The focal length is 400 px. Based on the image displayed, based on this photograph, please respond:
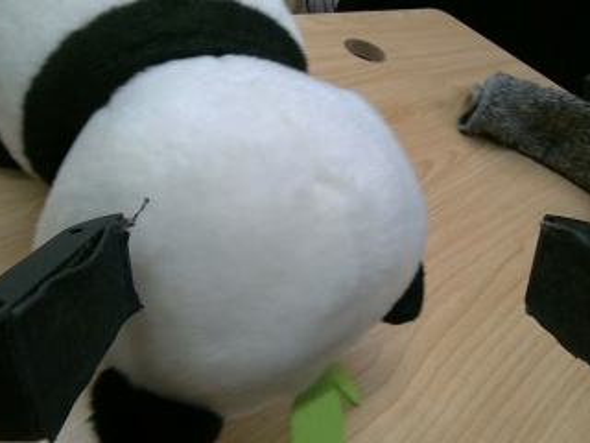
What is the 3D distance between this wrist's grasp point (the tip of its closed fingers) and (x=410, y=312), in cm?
6.9

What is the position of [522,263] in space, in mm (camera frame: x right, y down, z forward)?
(157, 29, 278)

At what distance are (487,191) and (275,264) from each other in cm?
27.2

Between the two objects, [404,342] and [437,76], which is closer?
[404,342]

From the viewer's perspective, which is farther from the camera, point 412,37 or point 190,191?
point 412,37

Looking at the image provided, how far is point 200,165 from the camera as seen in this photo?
0.337ft

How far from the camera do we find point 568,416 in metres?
0.209

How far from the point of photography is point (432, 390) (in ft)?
0.646

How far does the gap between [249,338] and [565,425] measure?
0.627 feet

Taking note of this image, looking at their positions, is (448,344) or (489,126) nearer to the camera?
(448,344)

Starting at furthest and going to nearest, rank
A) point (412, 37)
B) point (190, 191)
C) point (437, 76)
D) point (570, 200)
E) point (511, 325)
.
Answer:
point (412, 37), point (437, 76), point (570, 200), point (511, 325), point (190, 191)

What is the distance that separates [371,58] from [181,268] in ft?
1.299

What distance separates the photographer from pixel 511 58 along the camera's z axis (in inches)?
21.76

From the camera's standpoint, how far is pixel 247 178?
0.104 meters

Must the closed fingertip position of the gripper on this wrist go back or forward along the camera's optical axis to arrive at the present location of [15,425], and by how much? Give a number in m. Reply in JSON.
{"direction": "back", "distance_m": 0.055}

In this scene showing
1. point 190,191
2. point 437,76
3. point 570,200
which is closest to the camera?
point 190,191

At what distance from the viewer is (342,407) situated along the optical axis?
180mm

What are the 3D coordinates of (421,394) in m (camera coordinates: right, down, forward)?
(0.061, 0.084, 0.194)

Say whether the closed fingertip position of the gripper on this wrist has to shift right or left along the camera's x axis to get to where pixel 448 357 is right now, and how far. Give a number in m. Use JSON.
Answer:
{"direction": "right", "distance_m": 0.073}

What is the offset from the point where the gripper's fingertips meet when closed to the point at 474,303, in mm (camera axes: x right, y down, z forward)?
(100, 43, 129)

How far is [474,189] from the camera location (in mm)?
322

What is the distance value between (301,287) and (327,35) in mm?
401

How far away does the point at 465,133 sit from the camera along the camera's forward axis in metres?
0.378

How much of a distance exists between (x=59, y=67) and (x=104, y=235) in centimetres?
8.1

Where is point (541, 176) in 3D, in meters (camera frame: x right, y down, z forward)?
(0.222, -0.041, 0.363)

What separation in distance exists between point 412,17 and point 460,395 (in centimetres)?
51.7

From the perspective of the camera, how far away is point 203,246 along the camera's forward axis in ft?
0.338
